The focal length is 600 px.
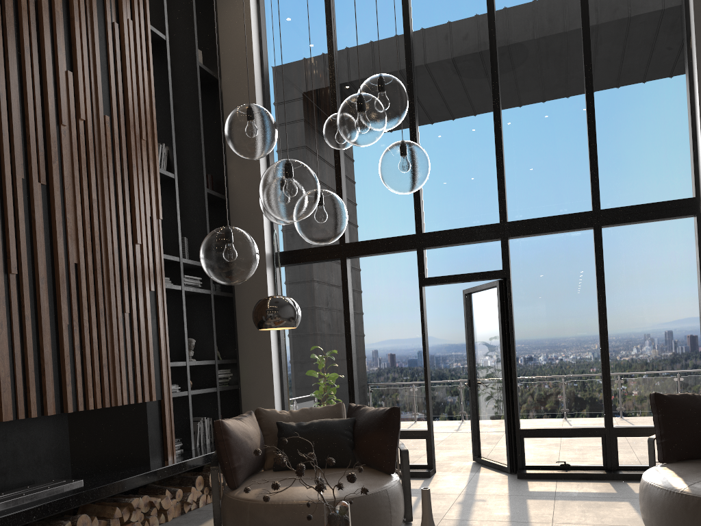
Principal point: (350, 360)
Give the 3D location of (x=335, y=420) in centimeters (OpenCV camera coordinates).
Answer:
(-12, 49, 484)

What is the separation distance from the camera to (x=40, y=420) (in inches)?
181

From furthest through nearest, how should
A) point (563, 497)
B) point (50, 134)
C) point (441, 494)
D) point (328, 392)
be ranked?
1. point (328, 392)
2. point (441, 494)
3. point (563, 497)
4. point (50, 134)

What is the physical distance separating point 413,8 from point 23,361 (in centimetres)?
521

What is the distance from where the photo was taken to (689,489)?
139 inches

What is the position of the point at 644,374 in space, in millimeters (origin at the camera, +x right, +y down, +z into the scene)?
(2763, 129, 5630)

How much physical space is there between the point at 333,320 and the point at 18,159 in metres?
3.50

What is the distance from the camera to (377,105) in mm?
2172

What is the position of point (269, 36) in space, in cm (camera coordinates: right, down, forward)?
(-93, -372, 688)

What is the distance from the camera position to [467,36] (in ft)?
20.0

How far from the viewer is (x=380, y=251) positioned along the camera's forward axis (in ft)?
20.9

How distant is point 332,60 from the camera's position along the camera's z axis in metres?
6.51

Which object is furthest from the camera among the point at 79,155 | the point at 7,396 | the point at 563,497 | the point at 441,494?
the point at 441,494

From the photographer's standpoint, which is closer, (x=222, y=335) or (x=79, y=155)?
(x=79, y=155)

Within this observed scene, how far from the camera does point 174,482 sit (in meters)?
5.53

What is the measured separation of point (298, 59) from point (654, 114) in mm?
3784

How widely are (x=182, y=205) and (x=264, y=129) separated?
13.6 feet

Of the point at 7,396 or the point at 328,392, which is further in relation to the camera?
the point at 328,392

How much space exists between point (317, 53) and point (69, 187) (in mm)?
3567

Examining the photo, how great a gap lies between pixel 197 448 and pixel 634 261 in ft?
15.1

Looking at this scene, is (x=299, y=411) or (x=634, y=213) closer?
(x=299, y=411)

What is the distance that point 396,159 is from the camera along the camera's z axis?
104 inches

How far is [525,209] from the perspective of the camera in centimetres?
596
